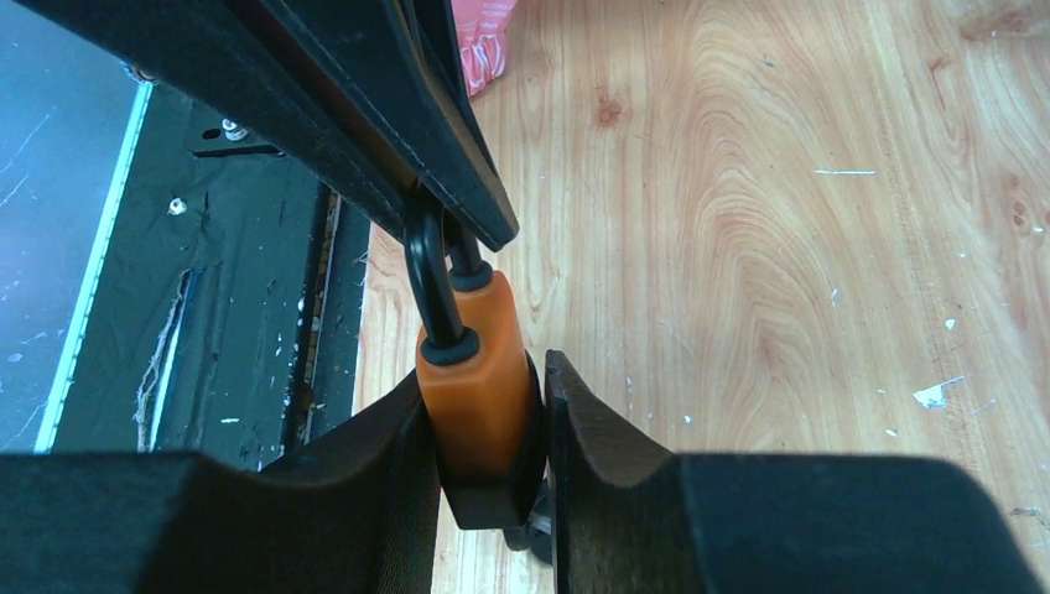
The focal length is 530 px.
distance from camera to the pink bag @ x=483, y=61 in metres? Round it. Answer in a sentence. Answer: Relative to the camera, the pink bag @ x=483, y=61 sits at a depth of 0.25 m.
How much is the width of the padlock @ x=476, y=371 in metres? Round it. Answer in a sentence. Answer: Edge to edge, the padlock @ x=476, y=371 spans 0.02 m.
